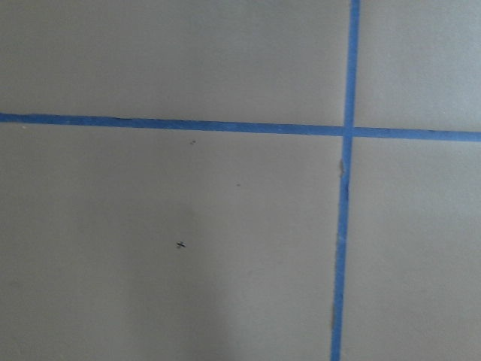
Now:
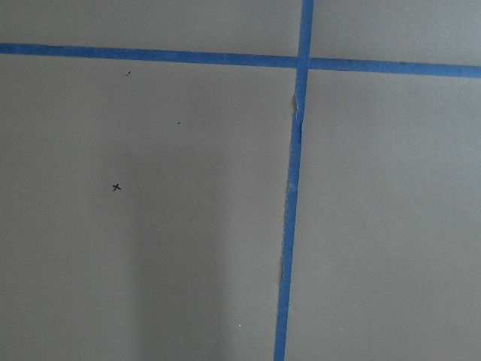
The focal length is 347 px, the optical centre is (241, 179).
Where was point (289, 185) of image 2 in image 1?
[339, 238]
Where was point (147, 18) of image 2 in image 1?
[210, 93]
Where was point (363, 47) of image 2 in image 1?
[398, 117]
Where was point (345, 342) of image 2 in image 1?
out of view
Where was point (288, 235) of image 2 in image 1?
[338, 282]
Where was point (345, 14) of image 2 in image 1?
[382, 90]
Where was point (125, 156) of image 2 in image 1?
[190, 216]
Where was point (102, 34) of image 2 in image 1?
[169, 108]
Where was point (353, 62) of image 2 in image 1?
[391, 131]
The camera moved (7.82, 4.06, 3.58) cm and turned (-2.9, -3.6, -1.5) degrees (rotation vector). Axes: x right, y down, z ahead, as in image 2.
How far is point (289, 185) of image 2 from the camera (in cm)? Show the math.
Same point in image 1: (339, 238)
Lens distortion: small
Without the rotation = (339, 238) rotated by (2.9, 3.6, 1.5) degrees = (361, 224)
Shift in x = 361 − 289 = 72 px
Pixels from centre = 361 − 241 = 120 px
Depth = (focal length × move right − pixels from centre × move ahead) / shift = (347 × 7.82 − 120 × 3.58) / 72 = (2713.54 − 429.6) / 72 = 2283.94 / 72 = 31.7 cm
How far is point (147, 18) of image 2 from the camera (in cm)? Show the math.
Same point in image 1: (210, 93)
Lens distortion: small
Without the rotation = (210, 93) rotated by (2.9, 3.6, 1.5) degrees = (234, 74)
Shift in x = 234 − 147 = 87 px
Pixels from centre = 234 − 241 = -7 px
Depth = (focal length × move right − pixels from centre × move ahead) / shift = (347 × 7.82 − (-7) × 3.58) / 87 = (2713.54 − (-25.06)) / 87 = 2738.6 / 87 = 31.5 cm
